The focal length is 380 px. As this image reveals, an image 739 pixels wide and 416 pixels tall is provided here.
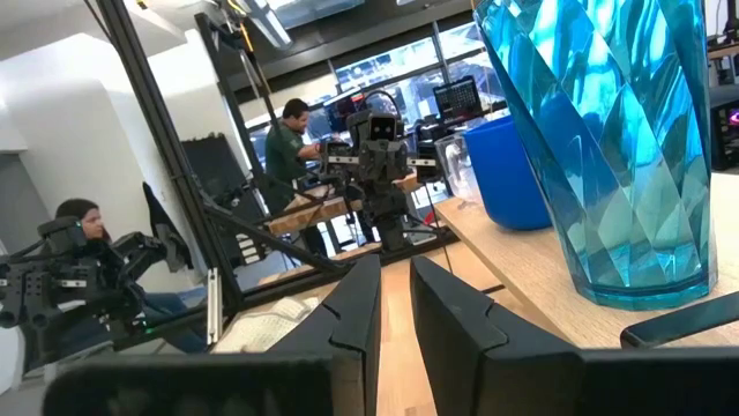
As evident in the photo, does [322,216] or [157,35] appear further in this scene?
[157,35]

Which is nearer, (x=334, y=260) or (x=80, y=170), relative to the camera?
(x=334, y=260)

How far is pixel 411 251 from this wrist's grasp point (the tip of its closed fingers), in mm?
668

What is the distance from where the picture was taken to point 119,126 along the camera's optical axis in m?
4.067

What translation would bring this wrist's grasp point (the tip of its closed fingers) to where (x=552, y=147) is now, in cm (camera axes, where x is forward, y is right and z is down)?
(6.1, 7.3, -4.6)

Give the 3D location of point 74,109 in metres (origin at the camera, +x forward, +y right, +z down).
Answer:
(4.005, -3.151, -1.067)

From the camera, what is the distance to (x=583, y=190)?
6.71 inches

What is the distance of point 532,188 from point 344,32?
4.875m

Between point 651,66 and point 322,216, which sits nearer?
point 651,66

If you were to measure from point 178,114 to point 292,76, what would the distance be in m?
1.432

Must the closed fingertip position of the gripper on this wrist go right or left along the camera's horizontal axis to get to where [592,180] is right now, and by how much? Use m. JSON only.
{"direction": "right", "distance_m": 0.089}

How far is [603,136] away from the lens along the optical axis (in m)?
0.156

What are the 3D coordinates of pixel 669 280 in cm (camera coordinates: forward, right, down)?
(16.7, 13.5, 3.2)

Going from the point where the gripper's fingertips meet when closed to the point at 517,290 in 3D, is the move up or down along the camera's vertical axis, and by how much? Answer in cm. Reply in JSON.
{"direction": "down", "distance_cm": 3.2}

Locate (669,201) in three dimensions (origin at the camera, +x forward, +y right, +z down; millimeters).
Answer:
(157, 127, -3)

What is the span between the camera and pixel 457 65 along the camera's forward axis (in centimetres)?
473.5

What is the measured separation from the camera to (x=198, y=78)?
4441 millimetres

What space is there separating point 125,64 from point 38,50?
4.612 m

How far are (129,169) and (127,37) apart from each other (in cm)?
404.8

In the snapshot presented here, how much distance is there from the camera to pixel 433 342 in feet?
0.280

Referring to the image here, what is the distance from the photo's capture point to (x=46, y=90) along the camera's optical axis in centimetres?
396.4

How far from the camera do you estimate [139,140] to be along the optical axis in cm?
424.7

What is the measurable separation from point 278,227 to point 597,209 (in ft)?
5.635

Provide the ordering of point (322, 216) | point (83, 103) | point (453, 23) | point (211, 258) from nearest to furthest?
point (211, 258), point (322, 216), point (83, 103), point (453, 23)

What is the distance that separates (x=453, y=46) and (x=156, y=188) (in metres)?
3.935

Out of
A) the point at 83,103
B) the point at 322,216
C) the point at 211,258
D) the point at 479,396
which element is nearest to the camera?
the point at 479,396

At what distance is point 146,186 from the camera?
4139 mm
